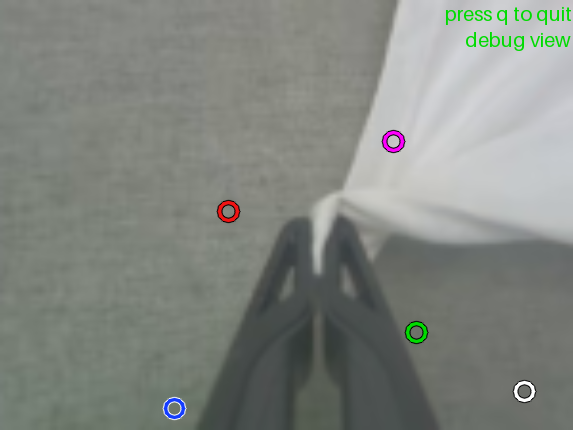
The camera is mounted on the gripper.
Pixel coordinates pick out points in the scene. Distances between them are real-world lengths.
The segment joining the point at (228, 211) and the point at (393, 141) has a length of 0.047 m.
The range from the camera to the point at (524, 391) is 0.124 m.
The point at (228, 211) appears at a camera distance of 0.138 m.
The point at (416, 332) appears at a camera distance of 0.128 m.
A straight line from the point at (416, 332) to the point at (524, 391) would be 0.030 m long.
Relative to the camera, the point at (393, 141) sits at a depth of 0.134 m.
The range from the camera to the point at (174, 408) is 0.120 m.
